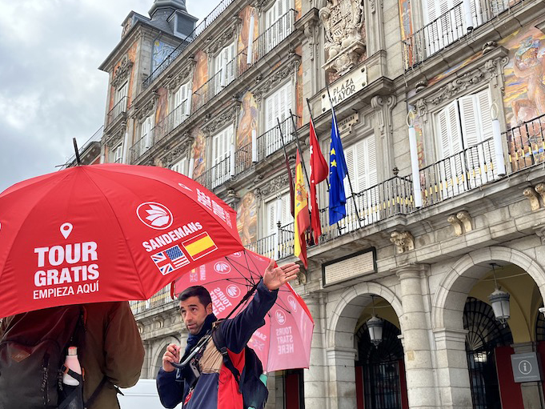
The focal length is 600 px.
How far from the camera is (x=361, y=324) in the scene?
61.8 feet

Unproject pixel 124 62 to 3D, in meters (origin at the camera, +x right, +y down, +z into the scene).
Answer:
(-7.82, -7.47, 31.60)

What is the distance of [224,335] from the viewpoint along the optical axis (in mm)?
3367

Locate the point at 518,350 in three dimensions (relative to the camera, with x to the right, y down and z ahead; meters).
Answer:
(6.22, 3.69, 15.14)

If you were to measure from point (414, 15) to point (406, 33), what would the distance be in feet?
1.54

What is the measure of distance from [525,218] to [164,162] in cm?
1723

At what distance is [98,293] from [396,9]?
15.1m

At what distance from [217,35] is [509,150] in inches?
586

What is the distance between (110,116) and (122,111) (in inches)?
69.6

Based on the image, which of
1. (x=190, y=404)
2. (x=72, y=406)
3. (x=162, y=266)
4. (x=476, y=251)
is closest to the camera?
(x=72, y=406)

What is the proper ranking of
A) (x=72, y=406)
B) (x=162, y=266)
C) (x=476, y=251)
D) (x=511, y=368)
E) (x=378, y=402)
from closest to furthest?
(x=72, y=406) → (x=162, y=266) → (x=476, y=251) → (x=511, y=368) → (x=378, y=402)

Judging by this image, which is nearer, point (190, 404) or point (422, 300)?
point (190, 404)

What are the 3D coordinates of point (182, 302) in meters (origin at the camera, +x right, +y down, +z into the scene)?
(-0.57, 0.62, 3.71)

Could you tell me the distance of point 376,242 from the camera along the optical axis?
1408 centimetres

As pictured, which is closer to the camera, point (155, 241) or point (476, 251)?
point (155, 241)

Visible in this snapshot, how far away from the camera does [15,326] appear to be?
8.08ft

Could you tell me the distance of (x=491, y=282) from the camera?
50.9ft

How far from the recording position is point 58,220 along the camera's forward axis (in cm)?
272

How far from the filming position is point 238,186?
2038 centimetres

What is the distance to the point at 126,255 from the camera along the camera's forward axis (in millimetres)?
2669

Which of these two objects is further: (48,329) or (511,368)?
(511,368)

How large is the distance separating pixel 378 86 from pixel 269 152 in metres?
5.32

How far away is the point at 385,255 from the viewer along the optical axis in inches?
550
